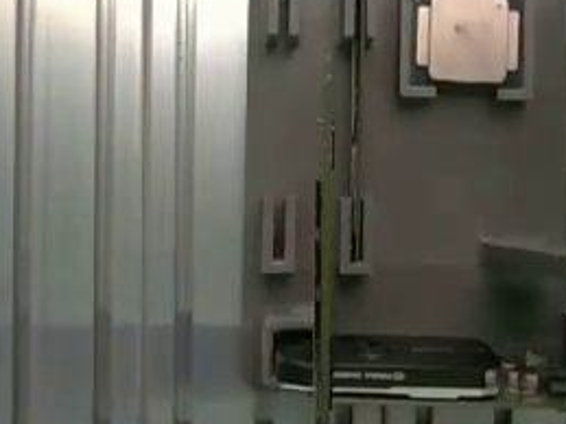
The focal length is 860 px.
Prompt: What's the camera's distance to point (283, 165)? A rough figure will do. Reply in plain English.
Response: The range from the camera to point (283, 165) is 0.42m.

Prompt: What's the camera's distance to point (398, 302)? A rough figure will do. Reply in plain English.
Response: The range from the camera to point (398, 302) is 0.42m.

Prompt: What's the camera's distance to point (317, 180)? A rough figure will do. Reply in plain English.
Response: The range from the camera to point (317, 180) is 0.42m.

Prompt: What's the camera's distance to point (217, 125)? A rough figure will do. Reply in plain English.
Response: The range from the camera to point (217, 125) is 0.42m.

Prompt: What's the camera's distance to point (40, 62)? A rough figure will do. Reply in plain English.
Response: The range from the camera to point (40, 62) is 0.42m.

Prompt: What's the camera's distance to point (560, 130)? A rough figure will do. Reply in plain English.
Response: The range from the camera to point (560, 130) is 0.43m.

